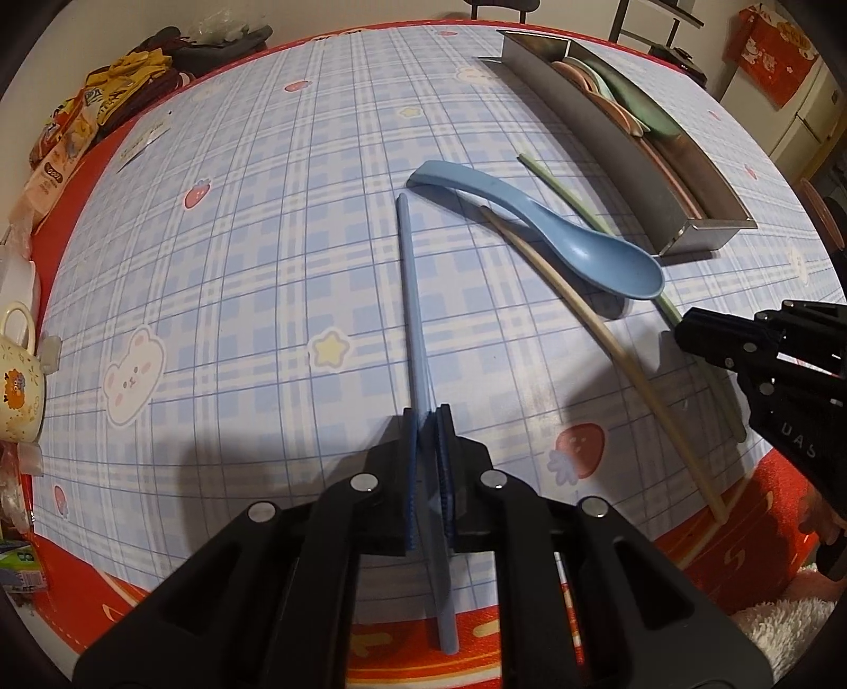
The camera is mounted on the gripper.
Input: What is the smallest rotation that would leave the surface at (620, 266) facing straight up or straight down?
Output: Approx. 16°.
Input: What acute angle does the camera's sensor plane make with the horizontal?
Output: Approx. 19°.
